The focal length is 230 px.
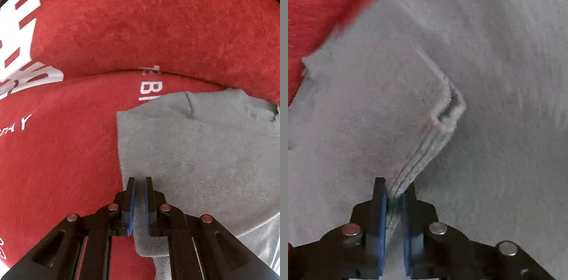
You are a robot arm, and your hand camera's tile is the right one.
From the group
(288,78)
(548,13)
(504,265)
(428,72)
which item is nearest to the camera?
(504,265)

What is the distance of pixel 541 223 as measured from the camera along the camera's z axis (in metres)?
0.10

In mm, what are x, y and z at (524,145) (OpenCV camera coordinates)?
(47, 3, 104)

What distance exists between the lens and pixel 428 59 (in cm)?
12.9

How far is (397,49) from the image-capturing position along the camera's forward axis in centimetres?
14.1

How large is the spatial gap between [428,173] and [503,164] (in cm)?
4.2

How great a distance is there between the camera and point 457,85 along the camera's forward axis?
0.395ft

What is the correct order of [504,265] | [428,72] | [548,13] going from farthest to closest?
[428,72], [548,13], [504,265]

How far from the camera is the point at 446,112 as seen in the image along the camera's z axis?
12.2 cm

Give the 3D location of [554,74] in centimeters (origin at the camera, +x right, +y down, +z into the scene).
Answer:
(6.1, -2.9, 9.4)

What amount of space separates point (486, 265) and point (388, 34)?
147 mm

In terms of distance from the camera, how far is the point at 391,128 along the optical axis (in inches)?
5.58

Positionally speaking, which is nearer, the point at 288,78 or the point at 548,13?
the point at 548,13

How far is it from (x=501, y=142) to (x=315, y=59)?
0.600ft

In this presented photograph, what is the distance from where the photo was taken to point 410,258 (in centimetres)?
7.5

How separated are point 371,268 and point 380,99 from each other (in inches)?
4.28

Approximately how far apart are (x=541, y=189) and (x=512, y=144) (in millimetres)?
27

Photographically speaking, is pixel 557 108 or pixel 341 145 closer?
pixel 557 108

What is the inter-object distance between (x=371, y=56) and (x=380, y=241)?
12.6cm

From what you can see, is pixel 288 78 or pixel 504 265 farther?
pixel 288 78

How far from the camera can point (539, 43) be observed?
0.316 feet

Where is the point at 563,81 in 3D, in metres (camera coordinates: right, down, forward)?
(0.065, -0.026, 0.092)

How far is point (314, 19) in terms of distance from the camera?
157 mm
